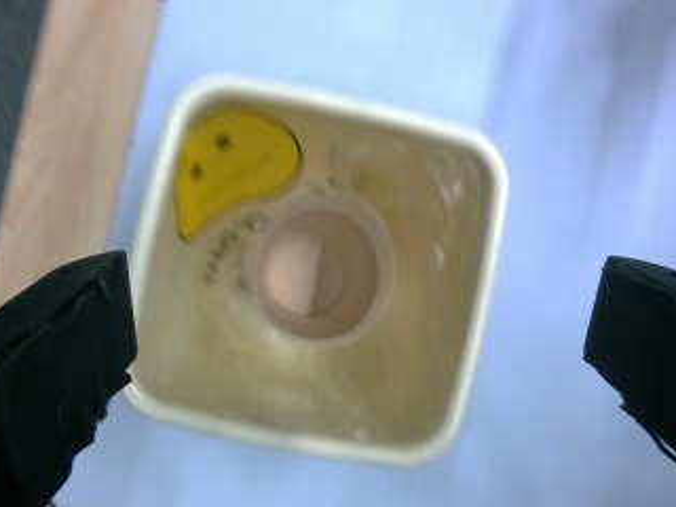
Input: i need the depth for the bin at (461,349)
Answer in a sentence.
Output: That's 212 mm.
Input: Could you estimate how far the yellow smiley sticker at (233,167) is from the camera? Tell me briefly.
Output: Around 245 mm.
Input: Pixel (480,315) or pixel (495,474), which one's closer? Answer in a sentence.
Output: The nearer one is pixel (480,315).
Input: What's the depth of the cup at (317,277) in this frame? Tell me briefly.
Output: Approximately 341 mm.
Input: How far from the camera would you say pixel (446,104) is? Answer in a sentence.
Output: The depth is 360 mm.
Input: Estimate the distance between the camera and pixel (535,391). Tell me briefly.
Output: Roughly 358 mm.
